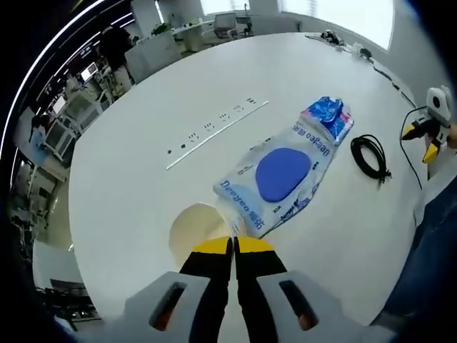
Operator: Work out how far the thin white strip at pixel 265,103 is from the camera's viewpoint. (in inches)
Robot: 13.3 in.
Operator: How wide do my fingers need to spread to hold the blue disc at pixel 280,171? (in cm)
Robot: 7.3 cm.
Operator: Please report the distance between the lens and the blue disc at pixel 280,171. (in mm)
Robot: 237 mm.
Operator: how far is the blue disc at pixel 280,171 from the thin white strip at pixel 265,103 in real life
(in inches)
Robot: 7.7 in.
